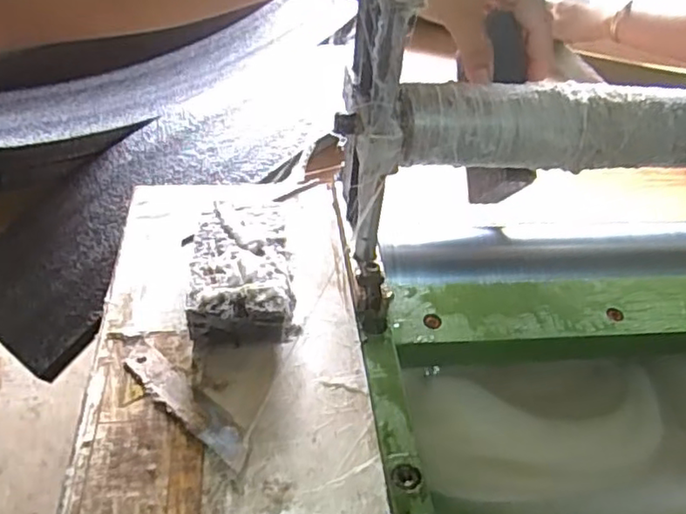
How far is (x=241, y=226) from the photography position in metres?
0.397

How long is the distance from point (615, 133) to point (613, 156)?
18 millimetres

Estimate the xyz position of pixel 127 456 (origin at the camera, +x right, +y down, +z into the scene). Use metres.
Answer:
(-0.102, 0.094, 0.304)

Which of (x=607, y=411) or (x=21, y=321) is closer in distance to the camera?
(x=607, y=411)

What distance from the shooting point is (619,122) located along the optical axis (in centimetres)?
37.1

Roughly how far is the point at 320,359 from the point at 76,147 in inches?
13.72

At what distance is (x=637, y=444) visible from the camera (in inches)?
15.49

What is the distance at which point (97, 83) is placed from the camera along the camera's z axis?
691mm

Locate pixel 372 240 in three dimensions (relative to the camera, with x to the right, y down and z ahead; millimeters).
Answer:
(19, -11, 395)

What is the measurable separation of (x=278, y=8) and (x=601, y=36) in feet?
1.503

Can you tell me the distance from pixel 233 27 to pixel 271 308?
61.6cm

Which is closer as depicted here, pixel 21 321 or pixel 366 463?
pixel 366 463

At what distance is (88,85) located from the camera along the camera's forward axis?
2.243ft

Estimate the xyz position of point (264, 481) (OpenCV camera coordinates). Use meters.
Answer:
(-0.036, 0.105, 0.296)

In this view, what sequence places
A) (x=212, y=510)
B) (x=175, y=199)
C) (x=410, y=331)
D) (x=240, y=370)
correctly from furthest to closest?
(x=175, y=199) → (x=410, y=331) → (x=240, y=370) → (x=212, y=510)

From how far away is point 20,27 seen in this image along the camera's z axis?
333 mm

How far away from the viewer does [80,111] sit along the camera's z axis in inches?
24.55

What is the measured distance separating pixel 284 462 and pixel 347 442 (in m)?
0.033

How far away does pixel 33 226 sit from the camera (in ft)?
1.806

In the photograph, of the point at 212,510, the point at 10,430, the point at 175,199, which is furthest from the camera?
the point at 10,430

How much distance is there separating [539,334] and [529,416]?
0.055 meters

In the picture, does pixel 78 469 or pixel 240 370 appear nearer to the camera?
pixel 78 469

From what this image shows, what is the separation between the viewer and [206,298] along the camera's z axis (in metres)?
0.341
